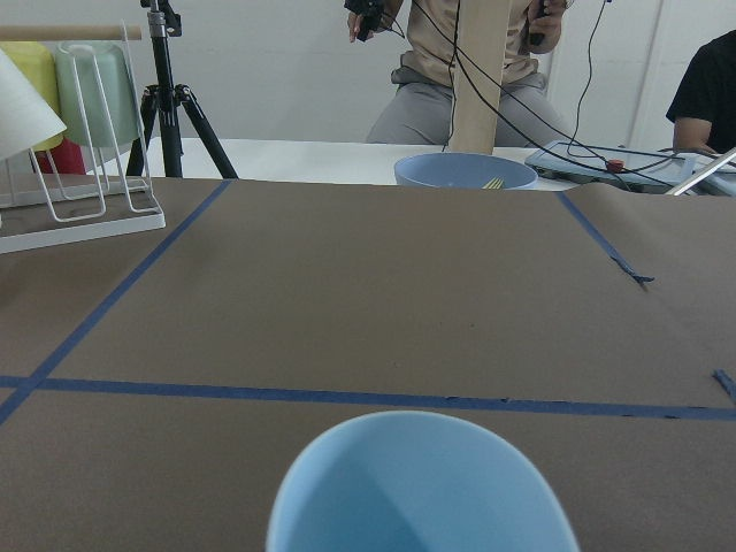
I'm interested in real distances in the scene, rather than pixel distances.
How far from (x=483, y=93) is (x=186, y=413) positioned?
104.4cm

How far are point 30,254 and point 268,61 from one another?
2.070 metres

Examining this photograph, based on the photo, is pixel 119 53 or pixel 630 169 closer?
pixel 119 53

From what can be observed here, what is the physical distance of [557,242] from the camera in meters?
0.503

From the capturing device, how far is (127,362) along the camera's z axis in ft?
1.058

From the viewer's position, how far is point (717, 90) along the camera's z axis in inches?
59.25

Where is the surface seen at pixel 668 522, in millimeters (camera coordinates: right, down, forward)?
(129, 105, 229)

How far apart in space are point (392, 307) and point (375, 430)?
0.676 feet

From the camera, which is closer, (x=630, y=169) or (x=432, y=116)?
(x=630, y=169)

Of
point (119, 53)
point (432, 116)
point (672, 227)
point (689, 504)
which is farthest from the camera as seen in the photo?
point (432, 116)

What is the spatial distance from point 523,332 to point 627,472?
4.83 inches

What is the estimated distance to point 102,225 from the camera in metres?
0.486

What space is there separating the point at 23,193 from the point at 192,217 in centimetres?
17.8

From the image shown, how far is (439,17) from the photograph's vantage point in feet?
4.859

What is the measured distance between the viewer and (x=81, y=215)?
0.529 metres

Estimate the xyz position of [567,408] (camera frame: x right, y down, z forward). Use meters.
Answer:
(0.109, 0.071, 0.294)

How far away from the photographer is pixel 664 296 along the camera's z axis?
412 millimetres

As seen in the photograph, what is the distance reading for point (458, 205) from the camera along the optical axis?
23.22 inches

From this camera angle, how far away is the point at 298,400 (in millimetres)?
295

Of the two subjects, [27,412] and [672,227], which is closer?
[27,412]

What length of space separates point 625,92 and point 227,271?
2434 millimetres

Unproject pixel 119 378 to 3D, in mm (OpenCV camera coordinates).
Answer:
(-144, 58, 309)

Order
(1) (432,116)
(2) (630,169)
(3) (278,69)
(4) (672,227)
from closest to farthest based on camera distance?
(4) (672,227), (2) (630,169), (1) (432,116), (3) (278,69)
